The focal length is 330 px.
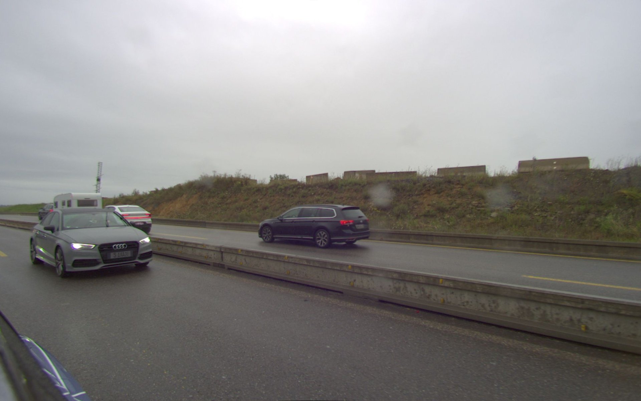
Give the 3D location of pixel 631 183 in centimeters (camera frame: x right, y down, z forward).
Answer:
(1550, -77, 1633)

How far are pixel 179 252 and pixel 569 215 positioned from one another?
17.0 meters

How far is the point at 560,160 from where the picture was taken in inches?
785

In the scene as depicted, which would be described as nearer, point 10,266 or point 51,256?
point 51,256

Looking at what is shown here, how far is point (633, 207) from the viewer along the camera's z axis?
596 inches

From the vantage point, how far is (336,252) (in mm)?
10143

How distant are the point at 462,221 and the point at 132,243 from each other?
15.6m

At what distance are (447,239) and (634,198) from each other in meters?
10.7

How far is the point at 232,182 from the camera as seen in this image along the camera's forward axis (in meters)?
33.3

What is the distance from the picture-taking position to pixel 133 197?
50.9 m

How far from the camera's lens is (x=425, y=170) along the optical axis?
23.6 meters

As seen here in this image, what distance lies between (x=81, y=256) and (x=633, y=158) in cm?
2367

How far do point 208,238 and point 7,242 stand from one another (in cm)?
870

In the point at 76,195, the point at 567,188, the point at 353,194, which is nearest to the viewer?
the point at 567,188

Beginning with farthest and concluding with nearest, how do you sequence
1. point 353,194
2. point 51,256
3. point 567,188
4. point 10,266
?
point 353,194, point 567,188, point 10,266, point 51,256

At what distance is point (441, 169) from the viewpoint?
25206mm

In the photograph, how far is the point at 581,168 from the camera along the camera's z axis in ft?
60.7

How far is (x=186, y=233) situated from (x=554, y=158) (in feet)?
72.1

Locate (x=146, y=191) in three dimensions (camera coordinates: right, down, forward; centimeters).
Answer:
(-2962, -126, 5824)

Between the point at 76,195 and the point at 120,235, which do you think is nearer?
the point at 120,235

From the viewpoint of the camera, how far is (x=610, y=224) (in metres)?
14.5

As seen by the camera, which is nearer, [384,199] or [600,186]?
[600,186]

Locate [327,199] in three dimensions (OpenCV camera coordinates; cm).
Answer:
(89, -1, 2462)
